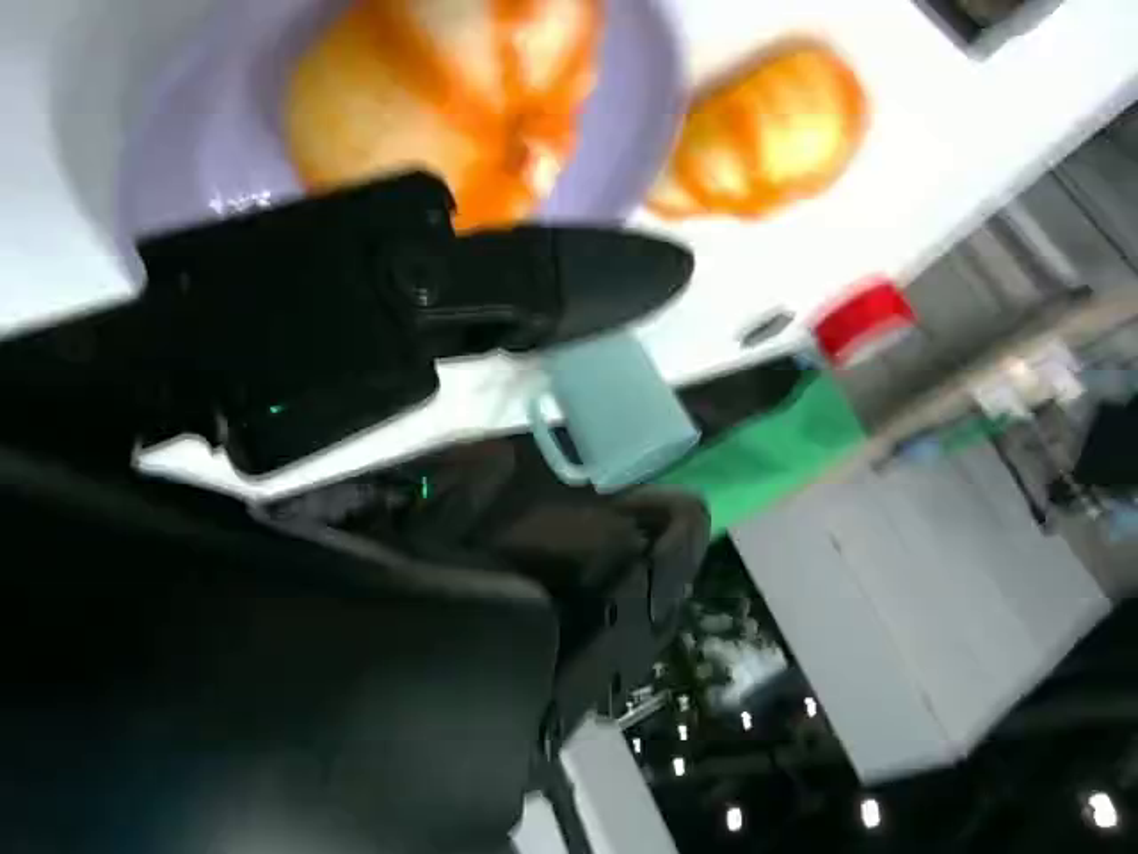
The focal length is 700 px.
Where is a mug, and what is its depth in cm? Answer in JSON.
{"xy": [630, 427], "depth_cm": 43.8}
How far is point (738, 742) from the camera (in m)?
4.396
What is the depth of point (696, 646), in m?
4.339
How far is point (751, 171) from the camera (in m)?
0.299
